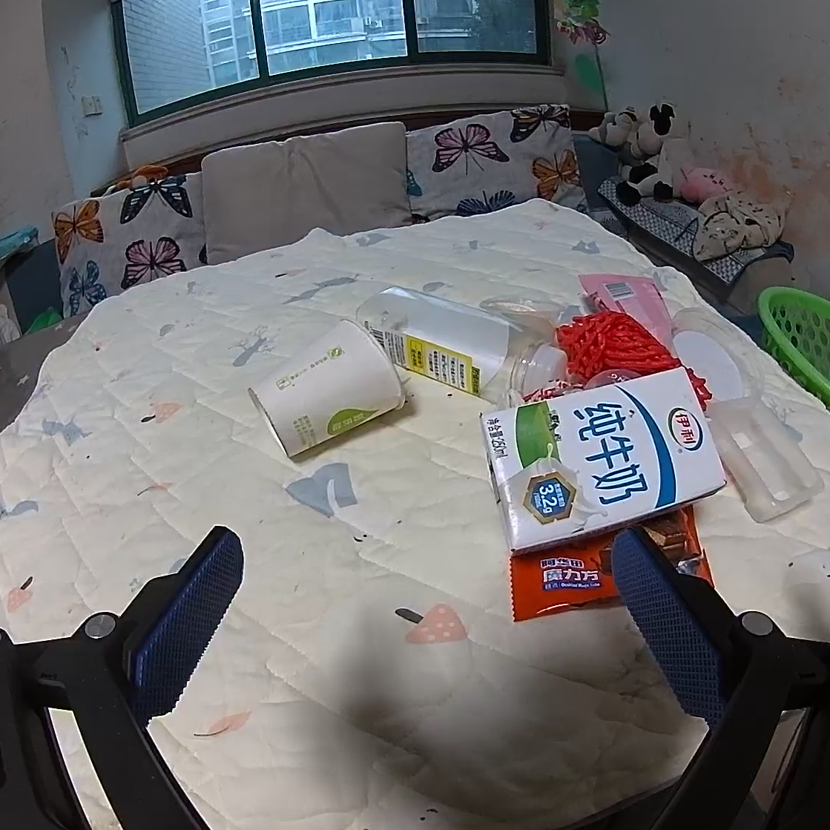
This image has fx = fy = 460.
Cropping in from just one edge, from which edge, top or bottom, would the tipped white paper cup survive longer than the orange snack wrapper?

Bottom

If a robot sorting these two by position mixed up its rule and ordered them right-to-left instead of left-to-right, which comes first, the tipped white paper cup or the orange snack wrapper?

The orange snack wrapper

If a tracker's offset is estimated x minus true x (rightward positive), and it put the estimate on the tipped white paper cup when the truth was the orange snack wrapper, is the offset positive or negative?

Negative

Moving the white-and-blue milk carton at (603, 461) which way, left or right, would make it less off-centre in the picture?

Left

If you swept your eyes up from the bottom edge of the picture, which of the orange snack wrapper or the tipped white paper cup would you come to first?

The orange snack wrapper

